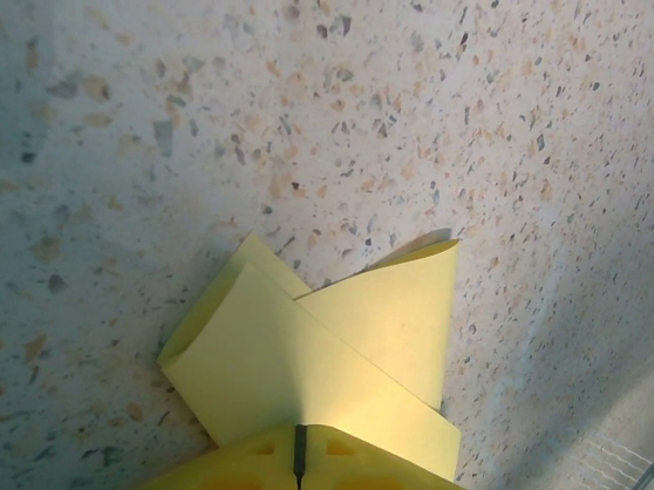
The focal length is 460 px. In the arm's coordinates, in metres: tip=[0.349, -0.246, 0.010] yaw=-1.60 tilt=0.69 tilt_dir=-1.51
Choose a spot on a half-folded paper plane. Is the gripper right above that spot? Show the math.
Half-folded paper plane: at (318, 352)
Going straight down, the gripper lands at: (293, 442)
Error right in the picture ~ 0.005 m
Error up in the picture ~ 0.021 m
Picture right, in the arm's axes = (cos(yaw), sin(yaw)) = (cos(-1.60), sin(-1.60)) = (-0.029, -1.000)
Picture up, in the arm's axes = (-sin(yaw), cos(yaw)) = (1.000, -0.029)
Move = error right * picture right + error up * picture up = 0.005 * (-0.029, -1.000) + 0.021 * (1.000, -0.029) = (0.021, -0.006) m
New position = tip + move = (0.349, -0.246) + (0.021, -0.006) = (0.370, -0.252) m
Length of the move = sqrt(0.021**2 + (-0.006)**2) = 0.022 m
Lined up (within 0.02 m)? 0.022 >= 0.02, so no
